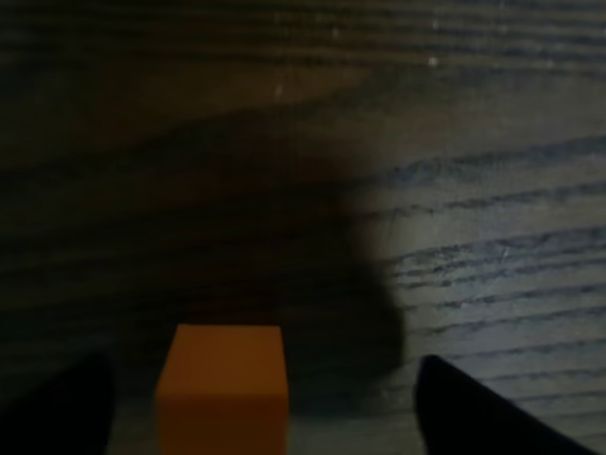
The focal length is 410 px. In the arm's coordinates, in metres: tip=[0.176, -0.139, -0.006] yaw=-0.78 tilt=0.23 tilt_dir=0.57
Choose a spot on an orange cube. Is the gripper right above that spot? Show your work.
Orange cube: at (221, 382)
Where the gripper would land: (262, 379)
Gap right in the picture ~ -0.008 m
Gap up in the picture ~ 0.011 m
Picture right, in the arm's axes = (cos(yaw), sin(yaw)) = (cos(-0.78), sin(-0.78)) = (0.711, -0.703)
Picture up, in the arm's axes = (-sin(yaw), cos(yaw)) = (0.703, 0.711)
Move = gap right * picture right + gap up * picture up = -0.008 * (0.711, -0.703) + 0.011 * (0.703, 0.711) = (0.002, 0.013) m
Goal = tip + move = (0.176, -0.139) + (0.002, 0.013) = (0.178, -0.126) m
Length of the move = sqrt(0.002**2 + 0.013**2) = 0.013 m
Lined up (within 0.02 m)? 0.013 < 0.02, so yes
